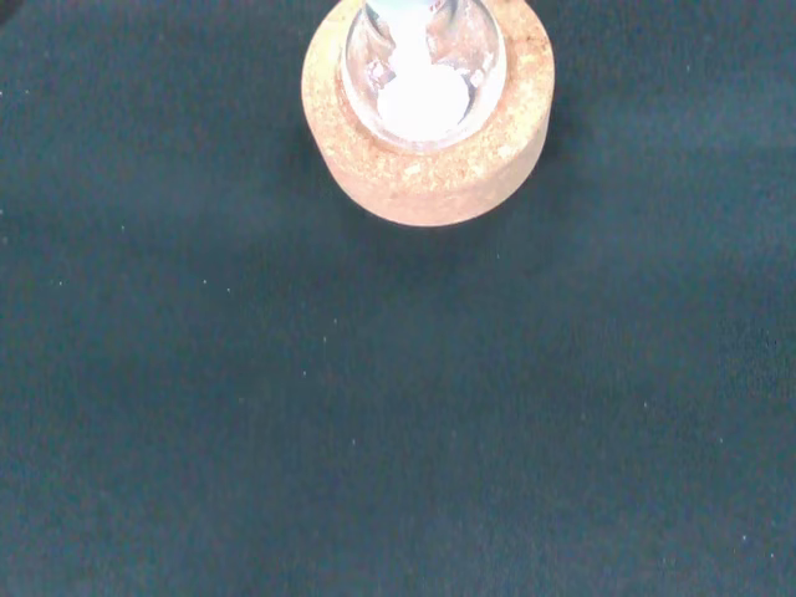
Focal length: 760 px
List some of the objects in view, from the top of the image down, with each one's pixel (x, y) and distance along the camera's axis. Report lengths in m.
- round-bottom glass flask: [424, 76]; 0.220 m
- cork ring stand: [468, 179]; 0.227 m

